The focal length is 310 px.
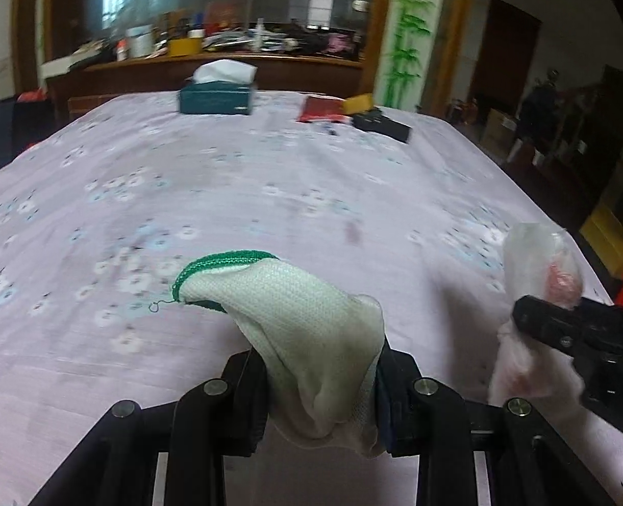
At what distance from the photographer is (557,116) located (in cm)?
206.7

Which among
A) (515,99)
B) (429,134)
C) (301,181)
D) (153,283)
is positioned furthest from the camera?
(515,99)

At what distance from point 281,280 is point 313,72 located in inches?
35.29

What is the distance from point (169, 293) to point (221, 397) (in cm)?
16.2

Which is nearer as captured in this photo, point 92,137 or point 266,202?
point 266,202

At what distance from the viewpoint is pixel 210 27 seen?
2.678 feet

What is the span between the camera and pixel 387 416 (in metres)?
0.071

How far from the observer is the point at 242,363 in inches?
3.50

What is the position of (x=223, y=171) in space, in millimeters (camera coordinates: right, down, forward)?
(-106, -98, 360)

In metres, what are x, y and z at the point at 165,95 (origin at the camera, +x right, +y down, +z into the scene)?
(-0.367, -0.387, 0.647)

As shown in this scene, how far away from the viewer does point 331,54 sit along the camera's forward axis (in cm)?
82.1

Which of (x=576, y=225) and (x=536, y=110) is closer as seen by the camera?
(x=576, y=225)

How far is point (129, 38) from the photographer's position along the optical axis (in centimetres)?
72.1

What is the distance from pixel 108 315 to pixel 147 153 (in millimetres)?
282

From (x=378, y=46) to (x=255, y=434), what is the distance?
0.991 meters

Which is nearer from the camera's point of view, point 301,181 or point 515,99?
point 301,181

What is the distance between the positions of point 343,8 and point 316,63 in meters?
0.254

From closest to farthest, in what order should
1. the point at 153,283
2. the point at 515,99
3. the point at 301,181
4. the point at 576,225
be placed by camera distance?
1. the point at 153,283
2. the point at 301,181
3. the point at 576,225
4. the point at 515,99

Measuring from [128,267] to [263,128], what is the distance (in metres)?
0.347

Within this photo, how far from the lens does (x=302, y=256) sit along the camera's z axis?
0.258m

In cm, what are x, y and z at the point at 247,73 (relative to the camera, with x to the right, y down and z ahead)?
(-12.3, -33.5, 51.0)

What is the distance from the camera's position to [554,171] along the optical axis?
2.268m

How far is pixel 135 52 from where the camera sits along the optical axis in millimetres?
759
